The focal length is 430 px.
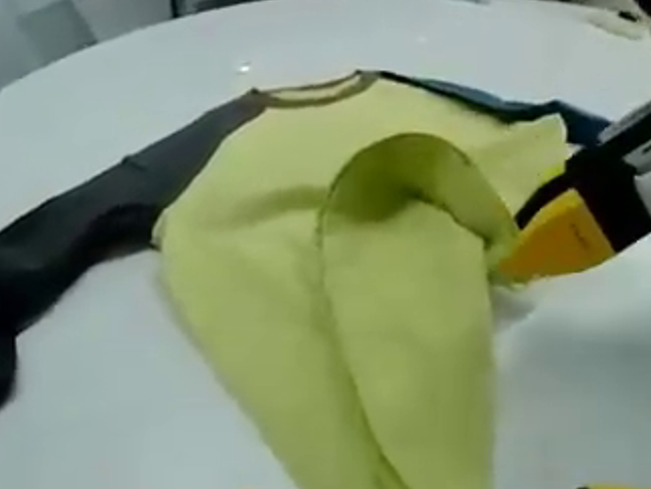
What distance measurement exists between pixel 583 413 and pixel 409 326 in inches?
3.48

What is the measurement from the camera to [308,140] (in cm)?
32.9

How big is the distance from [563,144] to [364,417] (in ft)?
0.836

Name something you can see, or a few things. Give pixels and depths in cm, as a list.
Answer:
- shirt (350, 308): 19.7 cm

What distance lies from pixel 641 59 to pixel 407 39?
1.916 feet

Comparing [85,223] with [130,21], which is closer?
[85,223]

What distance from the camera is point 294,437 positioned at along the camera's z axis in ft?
0.507

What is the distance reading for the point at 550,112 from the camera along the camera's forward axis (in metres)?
0.331

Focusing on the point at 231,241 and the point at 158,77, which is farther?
the point at 158,77

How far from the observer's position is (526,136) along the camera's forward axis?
0.291 metres

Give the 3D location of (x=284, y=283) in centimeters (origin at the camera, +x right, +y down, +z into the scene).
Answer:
(-2.1, 1.9, 21.6)

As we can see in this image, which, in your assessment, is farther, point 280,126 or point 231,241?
point 280,126

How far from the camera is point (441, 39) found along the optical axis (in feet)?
1.981

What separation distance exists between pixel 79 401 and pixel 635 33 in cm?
150.2

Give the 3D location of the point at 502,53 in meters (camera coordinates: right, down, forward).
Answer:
(0.246, -0.297, 0.562)

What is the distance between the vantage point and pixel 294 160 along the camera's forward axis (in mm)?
306

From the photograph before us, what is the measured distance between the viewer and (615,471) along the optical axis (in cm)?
12.7

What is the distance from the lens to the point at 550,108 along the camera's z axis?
1.088 ft
